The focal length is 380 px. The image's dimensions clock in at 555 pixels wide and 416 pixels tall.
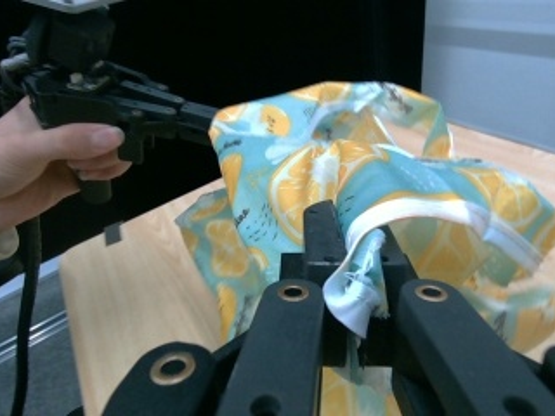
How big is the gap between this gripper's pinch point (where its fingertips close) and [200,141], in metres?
0.20

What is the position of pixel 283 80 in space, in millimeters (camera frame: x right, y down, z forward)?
(24, -440, 1300)

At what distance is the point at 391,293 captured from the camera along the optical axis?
0.254 feet

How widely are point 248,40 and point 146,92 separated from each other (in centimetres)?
100.5

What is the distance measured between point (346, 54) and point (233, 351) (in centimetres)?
146.0

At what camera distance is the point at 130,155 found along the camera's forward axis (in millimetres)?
283

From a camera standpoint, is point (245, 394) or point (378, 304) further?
point (378, 304)

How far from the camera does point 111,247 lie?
513mm

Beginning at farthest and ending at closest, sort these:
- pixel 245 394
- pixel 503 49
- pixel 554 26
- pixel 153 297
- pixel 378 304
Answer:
pixel 503 49 > pixel 554 26 > pixel 153 297 > pixel 378 304 > pixel 245 394

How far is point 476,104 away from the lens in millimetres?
1497

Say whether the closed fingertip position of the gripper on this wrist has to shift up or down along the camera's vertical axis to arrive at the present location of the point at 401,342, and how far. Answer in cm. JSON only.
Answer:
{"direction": "down", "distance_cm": 1.9}

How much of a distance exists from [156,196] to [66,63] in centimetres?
91.1

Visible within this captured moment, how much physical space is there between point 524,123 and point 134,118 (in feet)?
5.05

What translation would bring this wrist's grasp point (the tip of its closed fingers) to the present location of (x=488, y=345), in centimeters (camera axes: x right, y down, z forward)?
(1.4, 1.4, -5.8)

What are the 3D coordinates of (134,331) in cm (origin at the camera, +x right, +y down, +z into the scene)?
(-14.0, 12.3, 38.3)

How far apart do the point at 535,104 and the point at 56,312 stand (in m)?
1.88

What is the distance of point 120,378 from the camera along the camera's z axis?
1.121 feet

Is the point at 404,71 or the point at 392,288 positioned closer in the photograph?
the point at 392,288

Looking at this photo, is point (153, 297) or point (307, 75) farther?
point (307, 75)

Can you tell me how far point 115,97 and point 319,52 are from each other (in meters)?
1.19

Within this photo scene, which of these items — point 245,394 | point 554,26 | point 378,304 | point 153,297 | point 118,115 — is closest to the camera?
point 245,394

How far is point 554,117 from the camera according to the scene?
1263 mm

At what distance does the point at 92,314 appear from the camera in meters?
0.42

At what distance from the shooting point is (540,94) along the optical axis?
4.167ft

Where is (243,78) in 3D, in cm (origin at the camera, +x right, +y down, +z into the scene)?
(-10.7, -41.9, 123.1)

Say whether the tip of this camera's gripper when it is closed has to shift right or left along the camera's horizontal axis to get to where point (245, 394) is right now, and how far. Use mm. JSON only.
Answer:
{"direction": "left", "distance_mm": 22}

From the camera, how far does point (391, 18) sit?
1336mm
